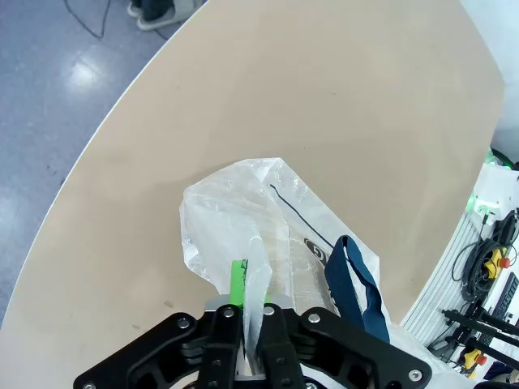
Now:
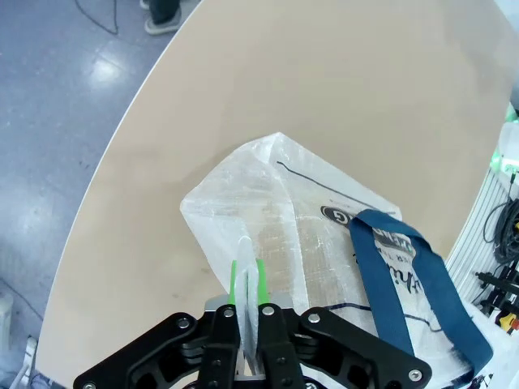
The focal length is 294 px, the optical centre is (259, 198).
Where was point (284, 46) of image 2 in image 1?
[274, 75]
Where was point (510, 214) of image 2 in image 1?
[480, 253]
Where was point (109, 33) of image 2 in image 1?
[93, 36]
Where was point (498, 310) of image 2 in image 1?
[462, 346]
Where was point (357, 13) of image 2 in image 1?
[351, 47]
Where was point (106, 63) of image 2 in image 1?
[86, 67]
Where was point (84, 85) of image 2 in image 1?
[61, 87]
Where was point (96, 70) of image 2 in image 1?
[75, 74]
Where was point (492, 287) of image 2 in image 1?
[457, 324]
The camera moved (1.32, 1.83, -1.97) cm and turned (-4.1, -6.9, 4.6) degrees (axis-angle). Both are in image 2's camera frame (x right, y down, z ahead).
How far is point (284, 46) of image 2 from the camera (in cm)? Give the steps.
Match in image 1: (274, 75)
Lens distortion: too large to triangulate
Depth by eye ≈ 35.1 cm
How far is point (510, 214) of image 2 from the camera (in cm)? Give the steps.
Match in image 1: (480, 253)
Lens distortion: too large to triangulate
Depth by eye ≈ 69.3 cm
